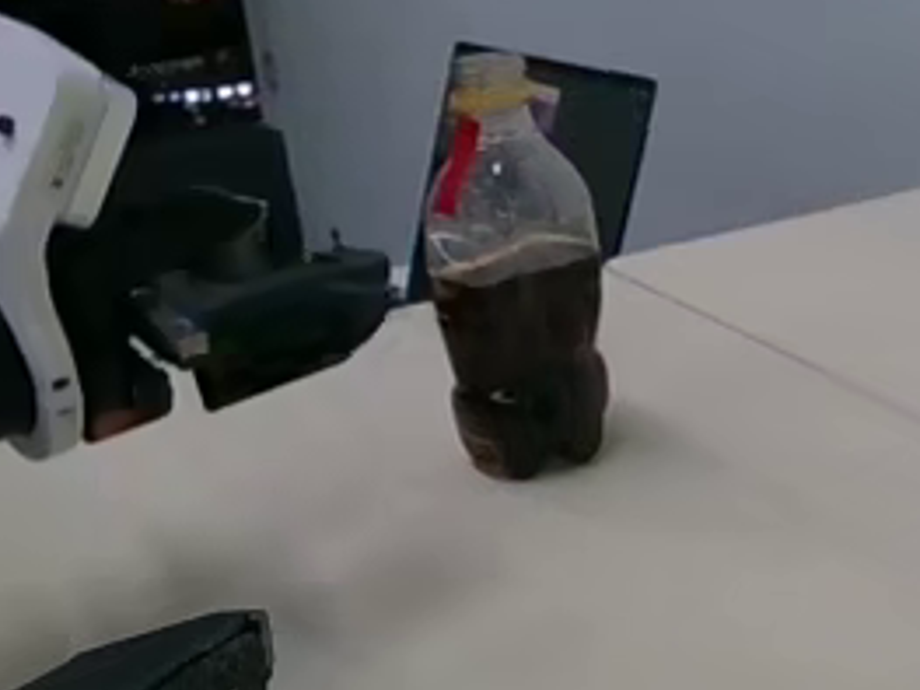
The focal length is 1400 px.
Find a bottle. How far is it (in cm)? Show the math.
Pixel: (512, 232)
Opposite edges: (502, 56), (526, 479)
Apparent size = sqrt((526 - 502)**2 + (479 - 56)**2) = 424 px
Actual size ~ 15.0 cm
Distance from the camera = focal length * actual size / apparent size = 1400 * 15.0 / 424 = 49.5 cm
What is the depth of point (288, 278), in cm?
41.4
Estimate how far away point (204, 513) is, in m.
0.503
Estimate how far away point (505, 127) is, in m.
0.476
